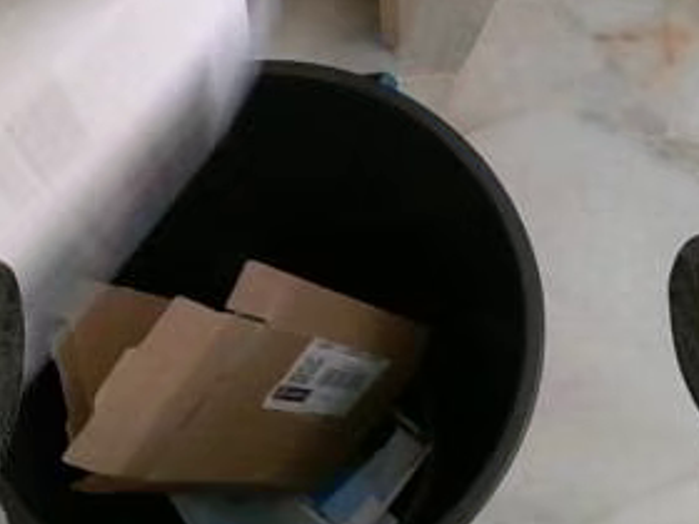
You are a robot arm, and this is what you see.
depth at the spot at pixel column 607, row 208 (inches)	31
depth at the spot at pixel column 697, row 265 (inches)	4
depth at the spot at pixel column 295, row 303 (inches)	22
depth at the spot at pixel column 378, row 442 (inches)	29
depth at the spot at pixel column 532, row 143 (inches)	32
